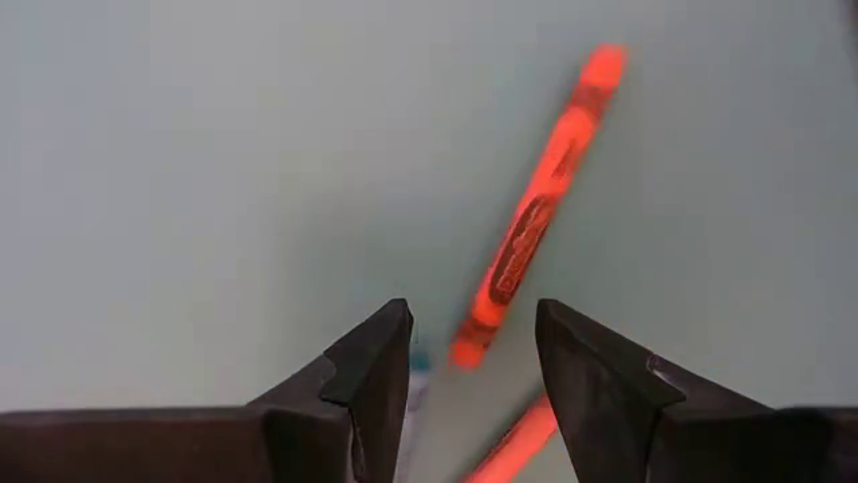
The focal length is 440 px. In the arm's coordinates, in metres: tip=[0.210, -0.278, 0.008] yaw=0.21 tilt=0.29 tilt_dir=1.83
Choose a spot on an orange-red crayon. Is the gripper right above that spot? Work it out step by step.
Orange-red crayon: at (538, 215)
Going straight down, the gripper lands at: (471, 316)
Offset right in the picture ≈ 0.016 m
Offset up in the picture ≈ 0.026 m
Picture right, in the arm's axes = (cos(yaw), sin(yaw)) = (cos(0.21), sin(0.21)) = (0.978, 0.208)
Picture up, in the arm's axes = (-sin(yaw), cos(yaw)) = (-0.208, 0.978)
Move = offset right · picture right + offset up · picture up = 0.016 · (0.978, 0.208) + 0.026 · (-0.208, 0.978) = (0.010, 0.029) m
Target = tip + move = (0.210, -0.278) + (0.010, 0.029) = (0.220, -0.249) m
Length of the move = √(0.010² + 0.029²) = 0.031 m
Lined up (within 0.02 m)? 0.031 ≥ 0.02, so no
